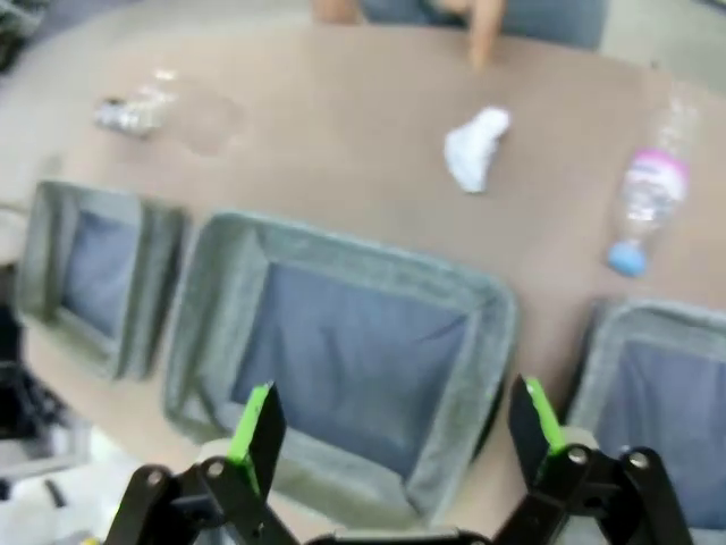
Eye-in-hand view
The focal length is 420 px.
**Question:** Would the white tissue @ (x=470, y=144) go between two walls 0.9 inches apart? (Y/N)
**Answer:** N

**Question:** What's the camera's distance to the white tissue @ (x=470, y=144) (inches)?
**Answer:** 13.1

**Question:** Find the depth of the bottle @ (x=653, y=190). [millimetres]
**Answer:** 265

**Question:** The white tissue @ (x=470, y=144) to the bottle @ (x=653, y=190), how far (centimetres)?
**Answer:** 16.0

